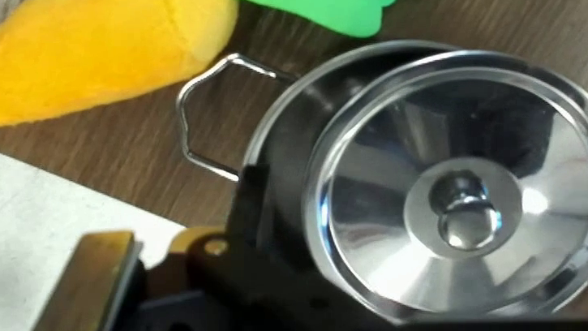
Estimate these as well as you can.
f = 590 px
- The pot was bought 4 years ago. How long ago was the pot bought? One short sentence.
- The pot was bought 4 years ago.
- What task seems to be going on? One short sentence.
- The gripper seems to be handling a metal pot and its lid.
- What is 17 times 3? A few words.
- It is 51.
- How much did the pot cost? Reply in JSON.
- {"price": null, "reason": "The photo can't show what the pot cost."}
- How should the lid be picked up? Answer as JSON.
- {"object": "lid", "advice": "Grip it by the central knob and lift it straight up."}
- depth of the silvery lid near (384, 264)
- 184 mm, roughly.
